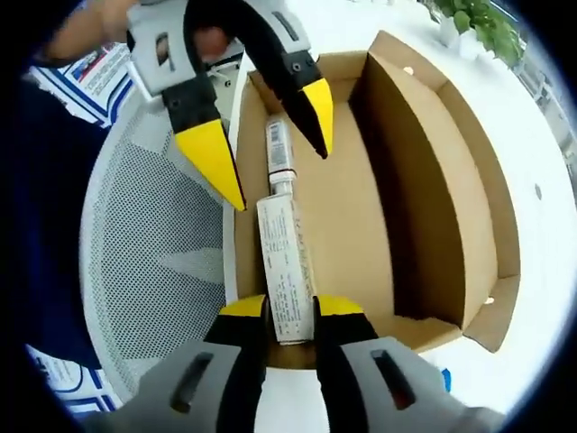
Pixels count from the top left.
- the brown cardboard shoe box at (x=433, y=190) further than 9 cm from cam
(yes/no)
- Yes.
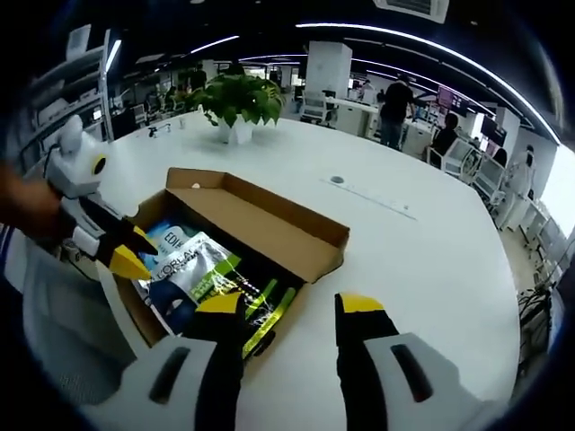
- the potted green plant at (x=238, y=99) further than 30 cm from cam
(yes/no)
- Yes.
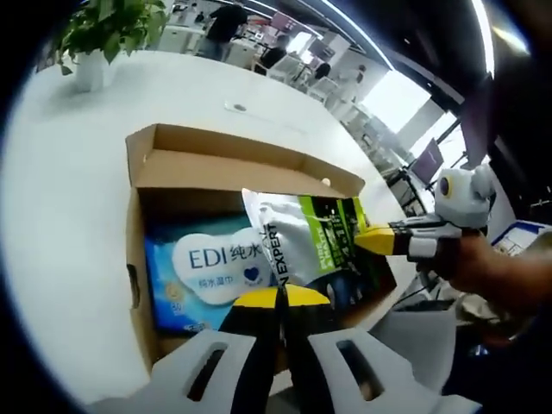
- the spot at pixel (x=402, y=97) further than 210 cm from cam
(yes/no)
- Yes.
